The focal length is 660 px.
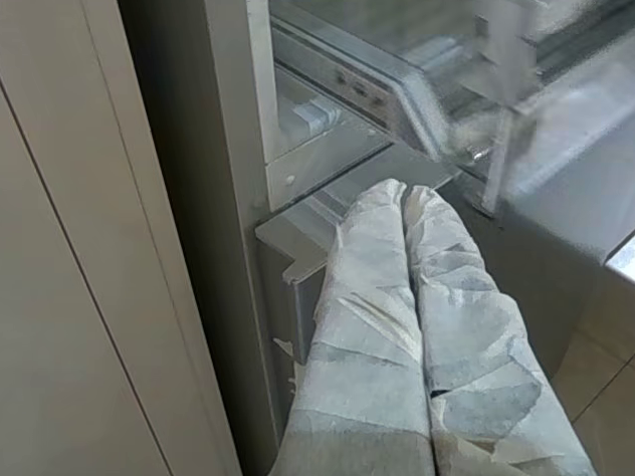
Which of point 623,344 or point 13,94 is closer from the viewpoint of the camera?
point 13,94

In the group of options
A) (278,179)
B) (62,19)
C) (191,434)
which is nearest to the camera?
(62,19)

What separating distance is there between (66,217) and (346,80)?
0.668ft

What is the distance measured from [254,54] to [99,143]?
0.114 m

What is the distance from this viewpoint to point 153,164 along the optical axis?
1.495ft

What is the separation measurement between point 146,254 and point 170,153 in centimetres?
7.9

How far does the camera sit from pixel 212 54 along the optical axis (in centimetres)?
41.0

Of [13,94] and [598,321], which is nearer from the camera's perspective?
[13,94]

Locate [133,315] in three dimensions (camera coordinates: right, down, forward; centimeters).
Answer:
(-14.4, 6.1, 52.0)

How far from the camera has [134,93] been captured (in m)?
0.413

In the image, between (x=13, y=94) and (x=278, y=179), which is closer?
(x=13, y=94)

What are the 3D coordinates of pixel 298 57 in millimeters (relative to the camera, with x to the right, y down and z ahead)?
(-12, -125, 456)

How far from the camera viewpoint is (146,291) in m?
0.517

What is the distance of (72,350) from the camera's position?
494 mm

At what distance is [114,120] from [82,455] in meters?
0.304

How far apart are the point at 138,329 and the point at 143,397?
81mm

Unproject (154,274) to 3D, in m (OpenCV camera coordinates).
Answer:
(-0.126, 0.028, 0.512)

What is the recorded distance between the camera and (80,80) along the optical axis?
386 mm

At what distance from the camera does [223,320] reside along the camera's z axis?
1.986 feet

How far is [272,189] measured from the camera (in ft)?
1.619

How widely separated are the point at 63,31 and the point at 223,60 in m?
0.095

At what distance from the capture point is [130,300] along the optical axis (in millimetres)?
510

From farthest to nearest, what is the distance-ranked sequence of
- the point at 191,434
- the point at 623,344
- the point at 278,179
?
the point at 623,344 > the point at 191,434 > the point at 278,179
